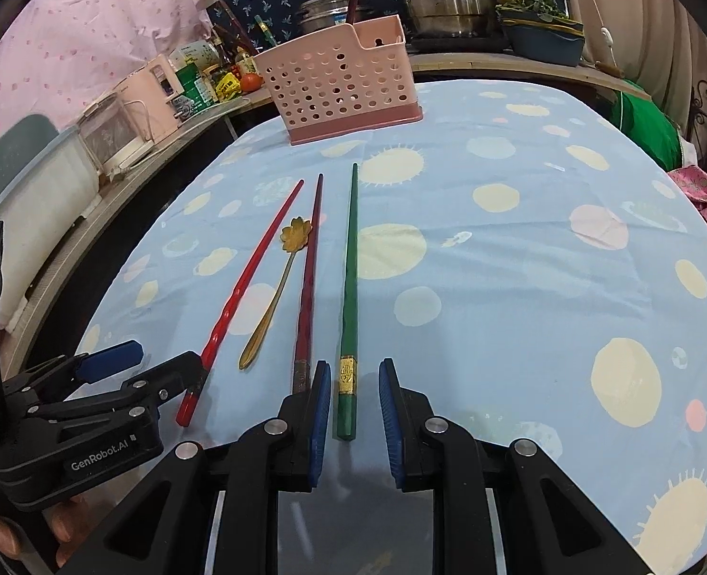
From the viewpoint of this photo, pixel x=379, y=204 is 21.7 centimetres away.
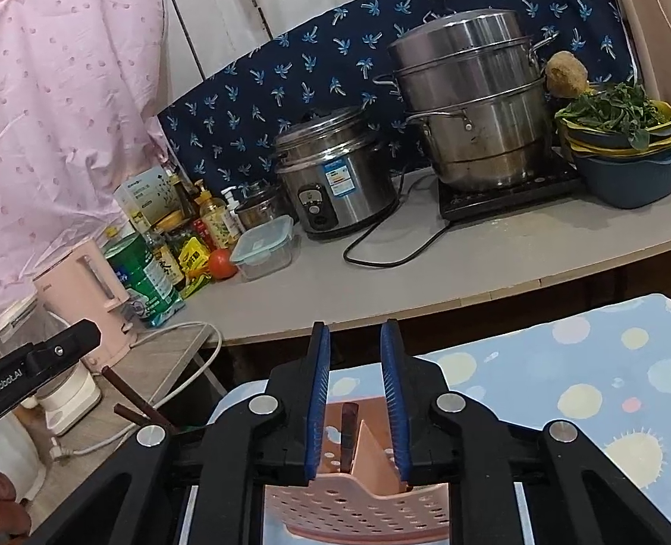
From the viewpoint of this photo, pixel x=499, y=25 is 46.3 centimetres away.
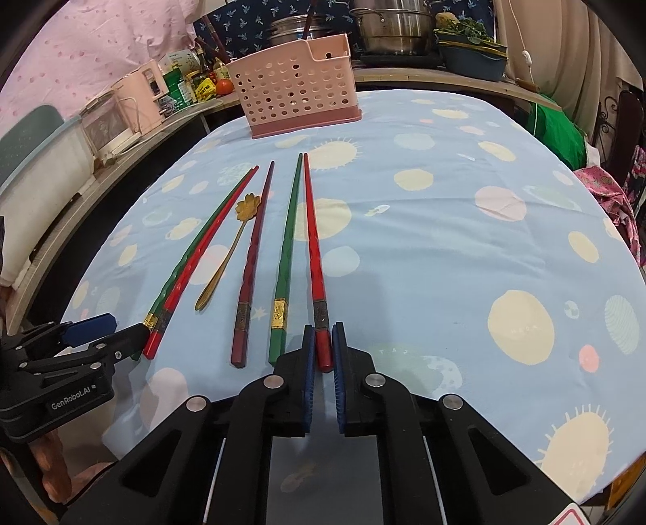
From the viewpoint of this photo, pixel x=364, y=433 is 6.2 centimetres away.
